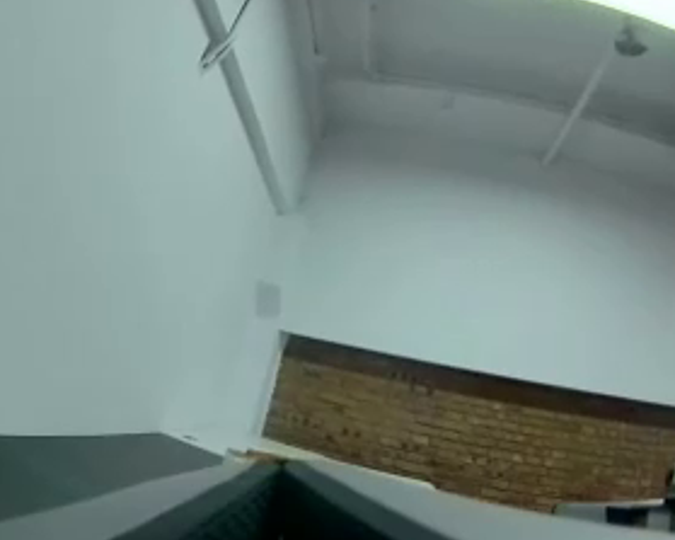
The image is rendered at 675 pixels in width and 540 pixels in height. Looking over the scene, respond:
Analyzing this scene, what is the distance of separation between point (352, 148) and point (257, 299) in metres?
1.333

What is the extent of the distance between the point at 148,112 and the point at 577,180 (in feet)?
9.134

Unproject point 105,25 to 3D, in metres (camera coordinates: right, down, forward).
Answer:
(-0.516, -0.588, 0.664)

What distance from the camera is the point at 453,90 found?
2302 mm

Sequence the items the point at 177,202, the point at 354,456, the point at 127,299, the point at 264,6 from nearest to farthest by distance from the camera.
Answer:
1. the point at 127,299
2. the point at 177,202
3. the point at 264,6
4. the point at 354,456

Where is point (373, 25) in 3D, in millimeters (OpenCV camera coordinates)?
(268, -1540, 2116)

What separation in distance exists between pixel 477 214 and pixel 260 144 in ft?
4.960

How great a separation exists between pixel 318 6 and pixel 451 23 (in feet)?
2.613

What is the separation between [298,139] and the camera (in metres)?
2.221

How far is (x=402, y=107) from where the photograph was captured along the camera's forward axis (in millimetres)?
2523

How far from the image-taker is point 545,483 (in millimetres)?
1902

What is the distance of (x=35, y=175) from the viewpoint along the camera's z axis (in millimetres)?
574

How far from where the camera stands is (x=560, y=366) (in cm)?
203.7

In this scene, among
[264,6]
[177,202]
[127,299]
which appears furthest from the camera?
[264,6]

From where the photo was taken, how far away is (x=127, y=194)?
2.866 feet

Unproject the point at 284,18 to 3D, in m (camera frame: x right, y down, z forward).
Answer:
(-0.227, -1.260, 1.628)

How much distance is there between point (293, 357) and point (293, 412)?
1.141ft

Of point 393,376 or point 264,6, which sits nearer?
point 264,6

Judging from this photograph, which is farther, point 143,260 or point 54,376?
point 143,260

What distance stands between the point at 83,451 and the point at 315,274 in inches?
68.25

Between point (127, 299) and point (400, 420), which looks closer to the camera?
point (127, 299)

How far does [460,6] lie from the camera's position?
1.891 m

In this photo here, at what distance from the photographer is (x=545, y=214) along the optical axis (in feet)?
7.865
